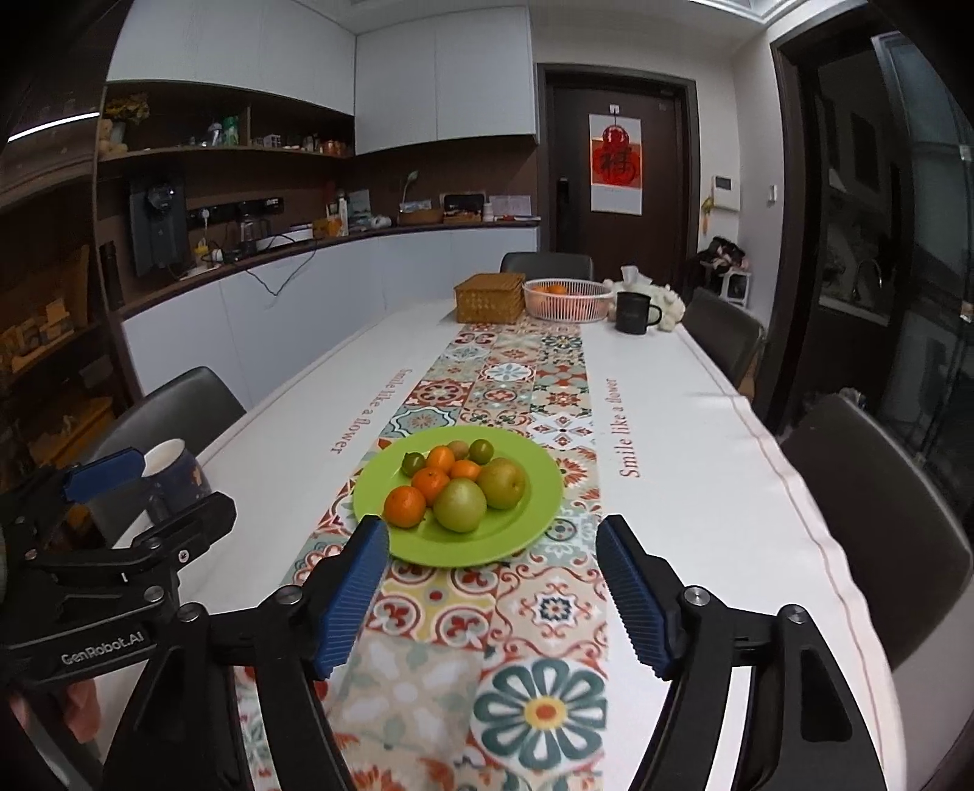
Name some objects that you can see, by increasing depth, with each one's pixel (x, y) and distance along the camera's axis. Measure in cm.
- green plate: [500, 534], 33.0 cm
- orange tangerine: [405, 506], 33.0 cm
- orange tangerine: [430, 481], 36.2 cm
- small green fruit: [413, 462], 40.6 cm
- small green fruit: [481, 452], 42.3 cm
- black chair: [732, 338], 69.3 cm
- black mug: [632, 308], 83.5 cm
- white plastic basket: [584, 301], 89.5 cm
- woven wicker basket: [498, 298], 90.6 cm
- black chair: [534, 265], 134.6 cm

